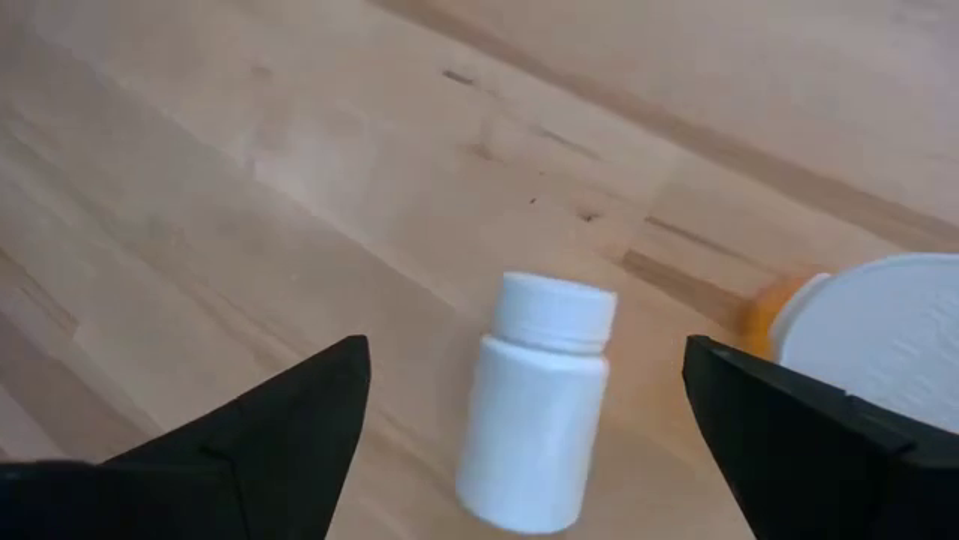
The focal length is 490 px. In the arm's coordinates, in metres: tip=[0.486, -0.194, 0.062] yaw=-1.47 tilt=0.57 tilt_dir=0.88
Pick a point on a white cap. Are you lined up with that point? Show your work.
White cap: at (555, 312)
Where the gripper would land: (566, 341)
Error right in the picture ≈ -0.003 m
Error up in the picture ≈ 0.008 m
Picture right, in the arm's axes = (cos(yaw), sin(yaw)) = (cos(-1.47), sin(-1.47)) = (0.101, -0.995)
Picture up, in the arm's axes = (-sin(yaw), cos(yaw)) = (0.995, 0.101)
Move = error right * picture right + error up * picture up = -0.003 * (0.101, -0.995) + 0.008 * (0.995, 0.101) = (0.008, 0.004) m
Target = tip + move = (0.486, -0.194) + (0.008, 0.004) = (0.494, -0.190) m
Distance to move = sqrt(0.008^2 + 0.004^2) = 0.009 m
Lined up (within 0.02 m)? 0.009 < 0.02, so yes
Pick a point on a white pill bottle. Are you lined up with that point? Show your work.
White pill bottle: at (541, 366)
Where the gripper would land: (566, 341)
Error right in the picture ≈ -0.007 m
Error up in the picture ≈ -0.006 m
Picture right, in the arm's axes = (cos(yaw), sin(yaw)) = (cos(-1.47), sin(-1.47)) = (0.101, -0.995)
Picture up, in the arm's axes = (-sin(yaw), cos(yaw)) = (0.995, 0.101)
Move = error right * picture right + error up * picture up = -0.007 * (0.101, -0.995) + (-0.006) * (0.995, 0.101) = (-0.007, 0.006) m
Target = tip + move = (0.486, -0.194) + (-0.007, 0.006) = (0.479, -0.188) m
Distance to move = sqrt((-0.007)^2 + 0.006^2) = 0.009 m
Lined up (within 0.02 m)? 0.009 < 0.02, so yes
